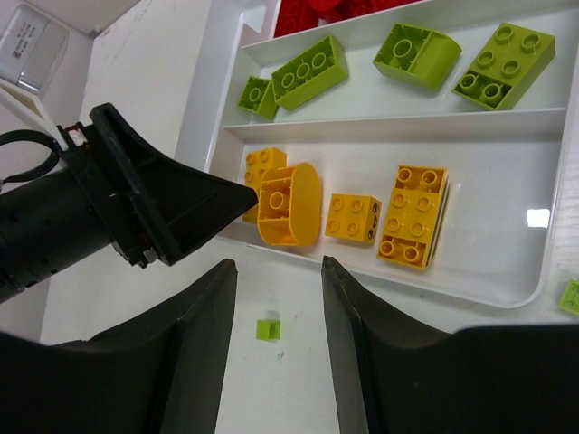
(1) Q: how far are the fingertips from the studded yellow-orange brick at pixel (355, 214)?
A) 11 cm
B) 5 cm
C) 7 cm
Solution: A
(2) How far ahead of the fingertips is the smooth white tray at pixel (501, 157), measured along the gripper's pointing direction?
A) 4 cm
B) 8 cm
C) 2 cm
Solution: B
(3) How much farther forward along the gripper's axis is the glossy lime green brick at pixel (517, 53) than the fingertips?
A) 12 cm
B) 7 cm
C) 21 cm
Solution: A
